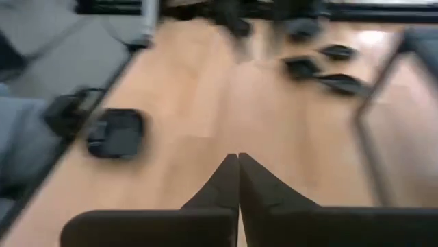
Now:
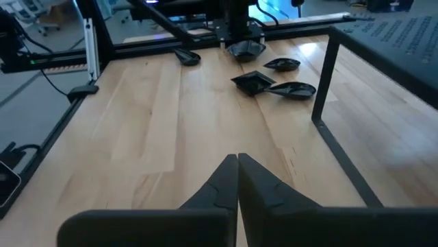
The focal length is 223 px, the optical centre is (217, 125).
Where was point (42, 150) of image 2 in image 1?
[102, 94]
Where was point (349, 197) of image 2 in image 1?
[367, 201]
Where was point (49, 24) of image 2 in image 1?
out of view
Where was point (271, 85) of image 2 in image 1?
[319, 73]
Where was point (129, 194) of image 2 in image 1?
[169, 149]
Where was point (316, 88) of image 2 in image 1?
[367, 85]
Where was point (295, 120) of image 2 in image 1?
[335, 115]
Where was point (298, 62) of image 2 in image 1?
[356, 52]
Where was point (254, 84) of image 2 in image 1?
[302, 69]
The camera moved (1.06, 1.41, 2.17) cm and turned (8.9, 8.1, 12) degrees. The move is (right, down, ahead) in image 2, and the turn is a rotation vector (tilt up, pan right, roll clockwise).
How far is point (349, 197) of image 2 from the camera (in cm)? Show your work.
In image 1: (367, 201)
Lens distortion: small
With the camera's turn undone = (367, 201) rotated by (-8.9, -8.1, -12) degrees = (347, 204)
Parallax in y = 204 - 197 = 7 px, too small to triangulate
Depth ≈ 23.5 cm
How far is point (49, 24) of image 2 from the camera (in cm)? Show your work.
In image 1: out of view, so can't triangulate
Depth ≈ 388.2 cm
